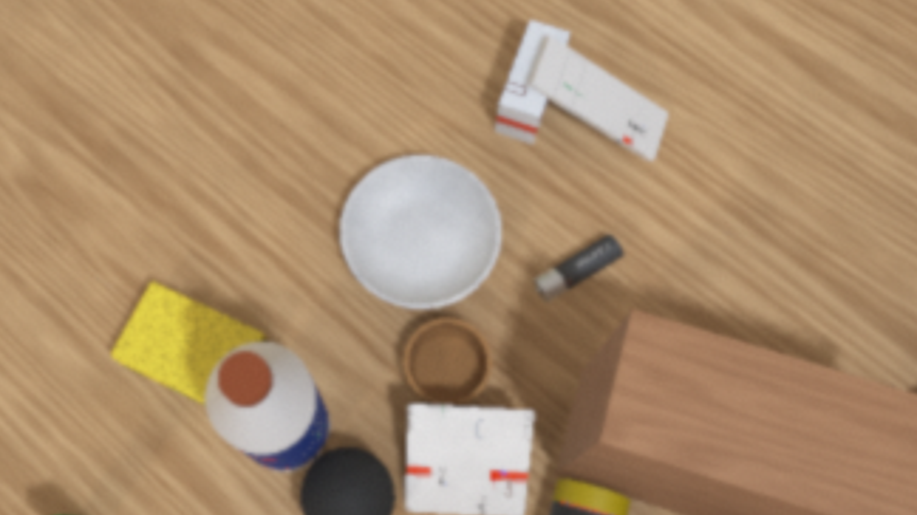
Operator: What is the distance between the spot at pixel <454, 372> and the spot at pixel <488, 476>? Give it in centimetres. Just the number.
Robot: 8.3
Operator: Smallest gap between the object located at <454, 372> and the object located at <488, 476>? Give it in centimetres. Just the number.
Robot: 0.6
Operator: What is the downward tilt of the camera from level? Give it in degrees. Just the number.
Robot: 73
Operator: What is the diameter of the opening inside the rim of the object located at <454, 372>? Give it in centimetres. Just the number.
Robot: 5.7
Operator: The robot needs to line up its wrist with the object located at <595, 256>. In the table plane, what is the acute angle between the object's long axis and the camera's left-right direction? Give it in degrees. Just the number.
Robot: 32
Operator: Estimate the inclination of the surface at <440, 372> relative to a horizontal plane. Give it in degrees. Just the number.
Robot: 0
